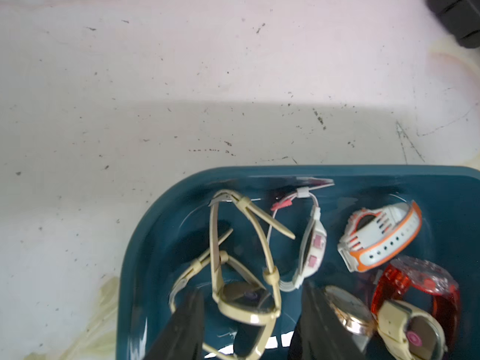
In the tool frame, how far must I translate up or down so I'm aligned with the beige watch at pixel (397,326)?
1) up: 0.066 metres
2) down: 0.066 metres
2)
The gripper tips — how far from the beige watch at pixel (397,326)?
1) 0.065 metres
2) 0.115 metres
2)
